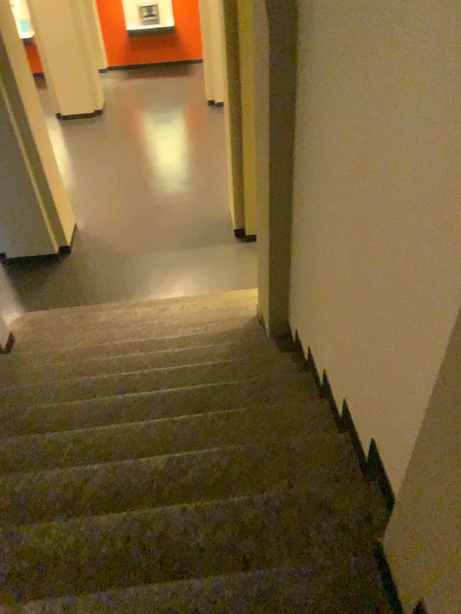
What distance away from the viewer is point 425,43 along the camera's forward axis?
1.03m

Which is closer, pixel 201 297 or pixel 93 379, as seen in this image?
pixel 93 379

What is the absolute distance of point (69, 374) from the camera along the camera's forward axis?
3.13 metres

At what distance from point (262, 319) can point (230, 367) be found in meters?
0.54

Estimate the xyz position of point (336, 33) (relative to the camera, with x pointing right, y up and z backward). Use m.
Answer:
(0.34, 0.85, -1.61)

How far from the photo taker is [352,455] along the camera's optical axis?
1955mm

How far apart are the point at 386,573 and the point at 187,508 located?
68cm

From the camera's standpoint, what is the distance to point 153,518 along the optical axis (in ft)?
5.50

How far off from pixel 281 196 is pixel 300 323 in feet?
2.30

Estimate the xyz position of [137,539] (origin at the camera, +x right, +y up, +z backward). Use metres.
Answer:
(-0.29, -0.76, -1.61)

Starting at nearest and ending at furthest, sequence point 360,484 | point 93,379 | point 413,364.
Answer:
point 413,364, point 360,484, point 93,379

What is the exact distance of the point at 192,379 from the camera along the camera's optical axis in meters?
2.90

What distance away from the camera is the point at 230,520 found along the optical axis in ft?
5.34

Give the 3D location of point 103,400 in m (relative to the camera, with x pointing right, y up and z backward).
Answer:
(-0.67, -0.53, -2.70)

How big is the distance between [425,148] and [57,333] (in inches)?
140

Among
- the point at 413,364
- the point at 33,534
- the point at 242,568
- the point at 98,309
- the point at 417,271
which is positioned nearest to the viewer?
the point at 417,271

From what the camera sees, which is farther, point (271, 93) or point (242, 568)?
point (271, 93)

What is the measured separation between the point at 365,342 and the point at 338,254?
376mm

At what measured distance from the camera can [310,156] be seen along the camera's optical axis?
2111 millimetres

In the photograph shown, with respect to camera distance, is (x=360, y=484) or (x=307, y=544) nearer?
(x=307, y=544)

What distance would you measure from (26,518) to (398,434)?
131 cm

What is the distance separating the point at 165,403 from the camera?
8.55ft

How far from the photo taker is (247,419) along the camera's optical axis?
7.60ft
